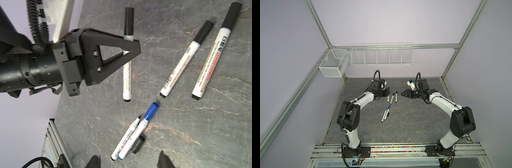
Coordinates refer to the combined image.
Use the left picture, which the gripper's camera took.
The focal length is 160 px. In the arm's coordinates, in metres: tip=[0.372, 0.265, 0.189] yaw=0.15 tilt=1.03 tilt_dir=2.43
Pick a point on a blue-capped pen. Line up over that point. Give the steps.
Blue-capped pen: at (136, 133)
Going straight down, the gripper lands at: (223, 136)
Offset right in the image ≈ -0.150 m
Offset up in the image ≈ -0.004 m
Image right, in the arm's axes = (cos(yaw), sin(yaw)) = (cos(0.15), sin(0.15)) = (0.989, 0.149)
Image up, in the arm's axes = (-sin(yaw), cos(yaw)) = (-0.149, 0.989)
Move = offset right × image right + offset up × image up = -0.150 × (0.989, 0.149) + (-0.004) × (-0.149, 0.989) = (-0.148, -0.026) m
New position = tip + move = (0.372, 0.265) + (-0.148, -0.026) = (0.224, 0.239) m
Length of the move = √((-0.148)² + (-0.026)²) = 0.150 m
Already lined up (within 0.02 m)? 0.150 ≥ 0.02, so no
